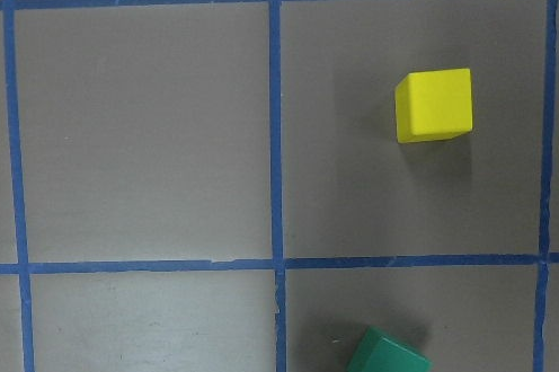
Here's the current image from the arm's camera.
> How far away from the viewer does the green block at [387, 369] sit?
43.4 centimetres
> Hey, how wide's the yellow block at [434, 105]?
6.3 centimetres
